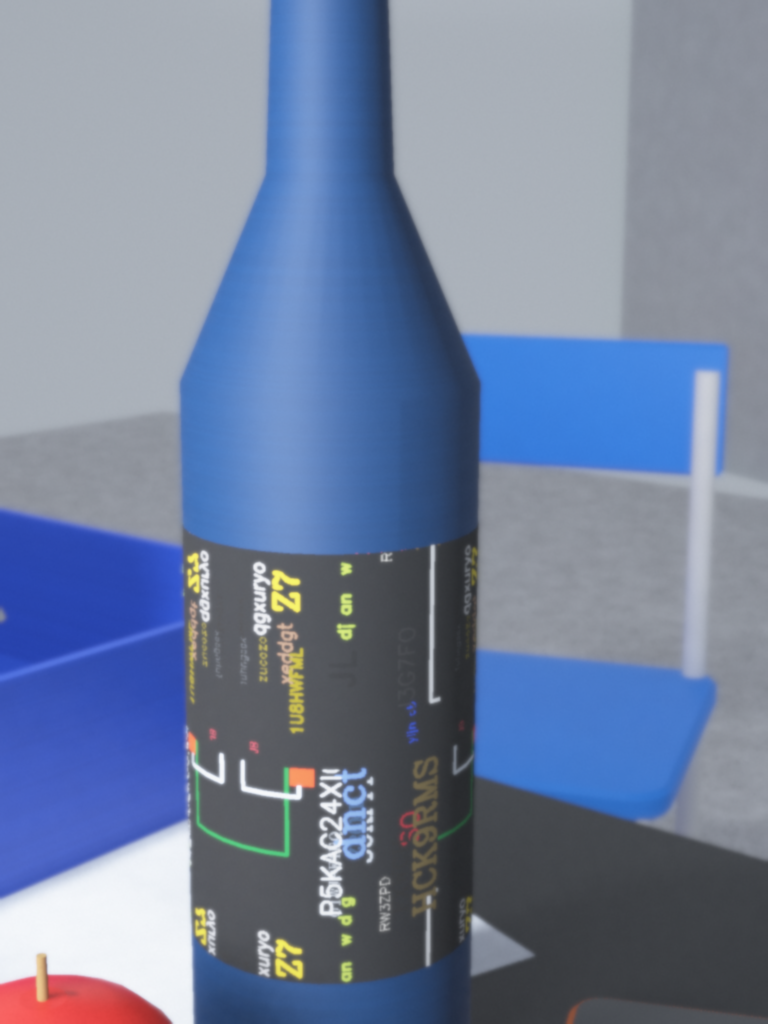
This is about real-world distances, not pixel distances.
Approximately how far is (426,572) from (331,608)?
0.025 metres

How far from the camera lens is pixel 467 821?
42.8 centimetres

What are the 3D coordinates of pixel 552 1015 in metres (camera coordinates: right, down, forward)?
(0.049, 0.145, 0.476)

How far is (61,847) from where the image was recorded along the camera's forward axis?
0.565 meters

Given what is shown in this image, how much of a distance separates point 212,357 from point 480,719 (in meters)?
1.428

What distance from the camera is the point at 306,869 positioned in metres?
0.405

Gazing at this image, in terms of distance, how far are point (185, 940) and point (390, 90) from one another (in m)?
0.273

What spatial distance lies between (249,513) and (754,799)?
2.524 metres

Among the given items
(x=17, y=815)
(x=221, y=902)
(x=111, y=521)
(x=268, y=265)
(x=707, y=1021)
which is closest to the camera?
(x=268, y=265)

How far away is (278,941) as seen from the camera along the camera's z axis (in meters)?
0.411

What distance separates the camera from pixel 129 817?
0.589 metres

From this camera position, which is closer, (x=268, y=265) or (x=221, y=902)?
(x=268, y=265)

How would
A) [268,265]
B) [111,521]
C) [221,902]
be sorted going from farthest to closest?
[111,521] → [221,902] → [268,265]

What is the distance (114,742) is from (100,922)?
0.070m

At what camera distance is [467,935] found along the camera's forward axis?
0.437 m

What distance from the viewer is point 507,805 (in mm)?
629

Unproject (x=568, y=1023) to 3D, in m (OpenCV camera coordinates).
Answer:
(0.051, 0.142, 0.457)

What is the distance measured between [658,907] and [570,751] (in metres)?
1.163

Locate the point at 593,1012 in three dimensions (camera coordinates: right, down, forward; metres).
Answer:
(0.058, 0.140, 0.461)

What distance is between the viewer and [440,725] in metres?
0.409

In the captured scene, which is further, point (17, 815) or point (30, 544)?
point (30, 544)

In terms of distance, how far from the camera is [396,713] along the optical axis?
1.312ft

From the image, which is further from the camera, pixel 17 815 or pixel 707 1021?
pixel 17 815
